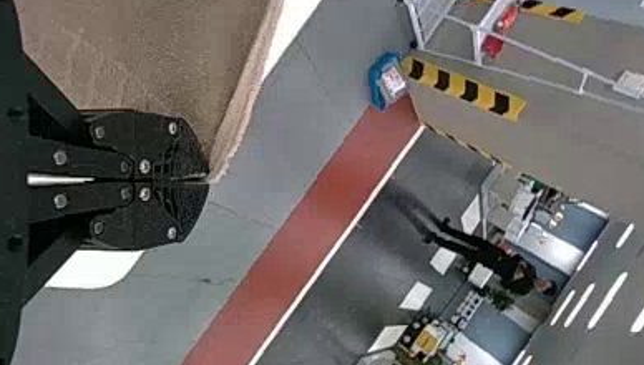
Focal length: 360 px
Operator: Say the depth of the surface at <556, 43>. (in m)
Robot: ~1.964 m.
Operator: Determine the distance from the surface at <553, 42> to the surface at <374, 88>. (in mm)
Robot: ~1030 mm.
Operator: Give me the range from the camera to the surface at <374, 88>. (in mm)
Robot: ~2173 mm.
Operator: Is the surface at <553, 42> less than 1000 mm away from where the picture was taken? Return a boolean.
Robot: False
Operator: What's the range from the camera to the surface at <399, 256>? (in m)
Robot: ~4.622 m.
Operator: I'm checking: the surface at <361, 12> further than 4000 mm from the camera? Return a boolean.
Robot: False
